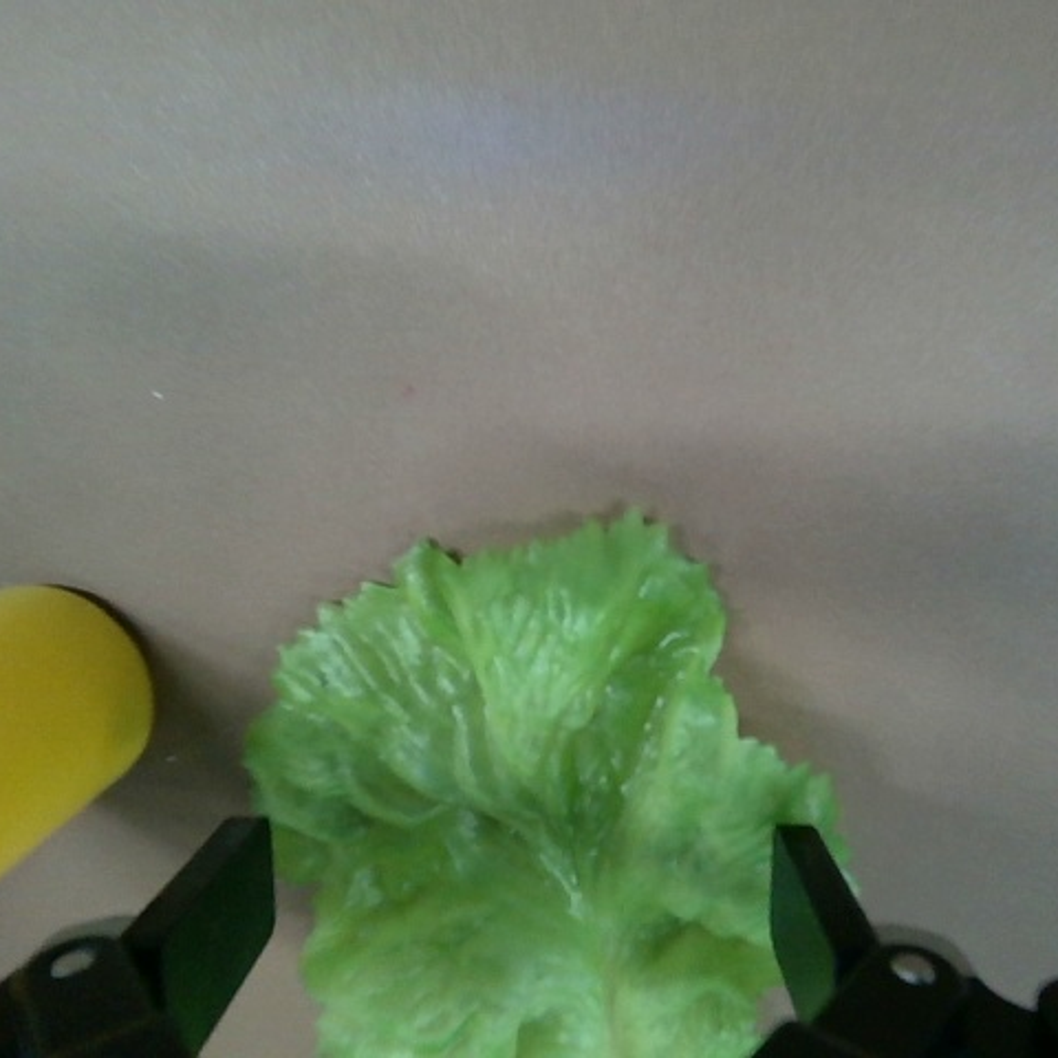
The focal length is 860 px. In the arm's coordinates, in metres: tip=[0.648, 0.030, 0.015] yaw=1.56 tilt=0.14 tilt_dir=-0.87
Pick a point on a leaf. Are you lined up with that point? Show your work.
Leaf: pixel (538, 818)
Spot straight below the gripper: (534, 825)
Gap right in the picture ≈ 0.001 m
Gap up in the picture ≈ 0.002 m
Picture right, in the arm's axes = (cos(yaw), sin(yaw)) = (cos(1.56), sin(1.56)) = (0.011, 1.000)
Picture up, in the arm's axes = (-sin(yaw), cos(yaw)) = (-1.000, 0.011)
Move = gap right × picture right + gap up × picture up = 0.001 × (0.011, 1.000) + 0.002 × (-1.000, 0.011) = (-0.002, 0.001) m
Target = tip + move = (0.648, 0.030) + (-0.002, 0.001) = (0.646, 0.031) m
Distance to move = √((-0.002)² + 0.001²) = 0.002 m
Lined up (within 0.02 m)? 0.002 < 0.02, so yes
